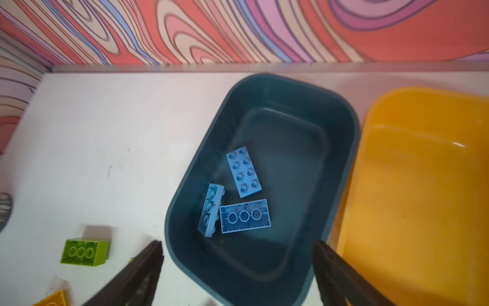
Horizontal move in the image needed to bring the yellow-orange tub at (413, 241) to the blue brick at (209, 216): left.
Since the blue lego at (247, 216) won't move, the yellow-orange tub at (413, 241) must go to the left in the image to meet it.
